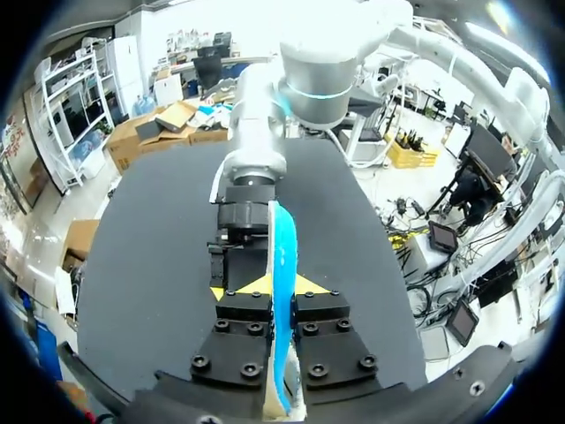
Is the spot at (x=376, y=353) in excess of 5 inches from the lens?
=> yes
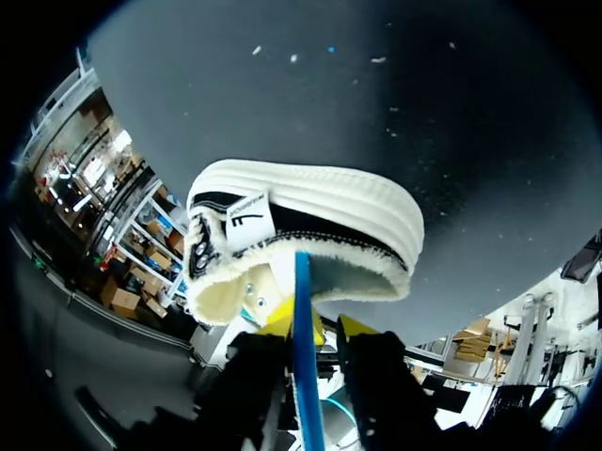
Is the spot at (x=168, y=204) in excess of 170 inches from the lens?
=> no
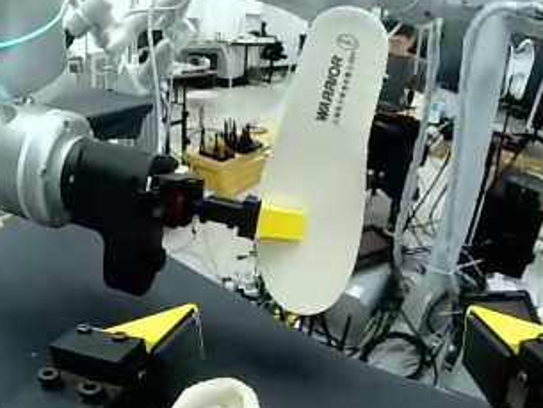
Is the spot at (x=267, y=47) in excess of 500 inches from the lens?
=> no
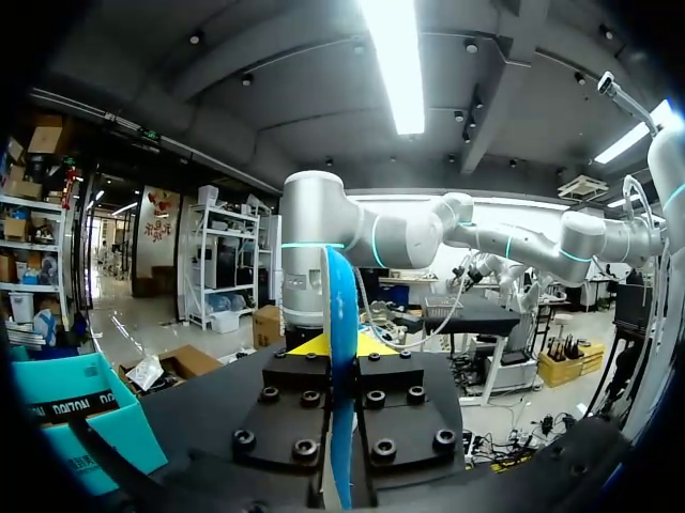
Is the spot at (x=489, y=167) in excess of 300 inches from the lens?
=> no
